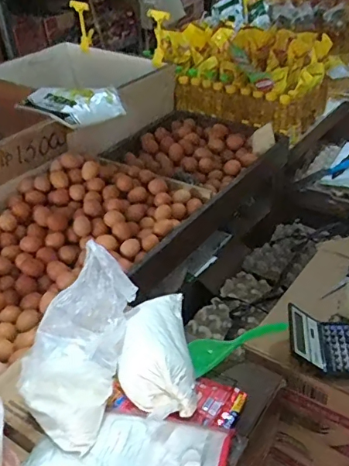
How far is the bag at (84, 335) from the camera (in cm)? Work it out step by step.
Edge pixels: (109, 253), (47, 436)
Real size ≈ 26.7 cm
Size in the image = sqrt((109 - 47)^2 + (436 - 253)^2) = 193 px
Focal length ≈ 480 px
Depth = focal length * real size / size in the image = 480 * 26.7 / 193 = 66.4 cm
